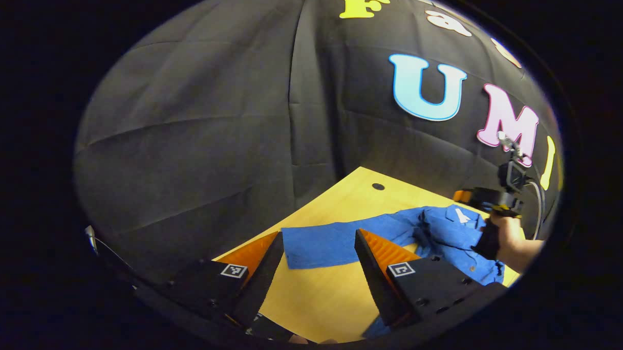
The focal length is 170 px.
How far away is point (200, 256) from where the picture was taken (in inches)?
22.65

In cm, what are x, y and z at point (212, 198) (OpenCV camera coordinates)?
(-40.9, 11.0, 58.2)

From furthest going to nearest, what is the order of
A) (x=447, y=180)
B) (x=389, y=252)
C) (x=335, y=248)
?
(x=447, y=180), (x=335, y=248), (x=389, y=252)

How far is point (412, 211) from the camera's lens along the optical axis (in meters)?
0.42

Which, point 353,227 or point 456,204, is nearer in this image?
point 353,227

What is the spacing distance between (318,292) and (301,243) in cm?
12.9

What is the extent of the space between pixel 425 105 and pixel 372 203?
470 millimetres

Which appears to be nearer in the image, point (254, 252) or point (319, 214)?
point (254, 252)

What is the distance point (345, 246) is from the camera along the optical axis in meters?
0.32

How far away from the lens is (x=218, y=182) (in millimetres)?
586

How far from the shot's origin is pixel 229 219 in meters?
0.66

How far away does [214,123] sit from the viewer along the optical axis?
19.98 inches

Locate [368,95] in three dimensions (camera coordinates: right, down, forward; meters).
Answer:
(0.237, -0.380, 0.581)

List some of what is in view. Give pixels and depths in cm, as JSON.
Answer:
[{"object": "table", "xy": [317, 299], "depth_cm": 19.9}]

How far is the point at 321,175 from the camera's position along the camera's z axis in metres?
0.91

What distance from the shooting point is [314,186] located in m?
0.92

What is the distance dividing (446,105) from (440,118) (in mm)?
72

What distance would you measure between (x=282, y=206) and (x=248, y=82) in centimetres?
70.2
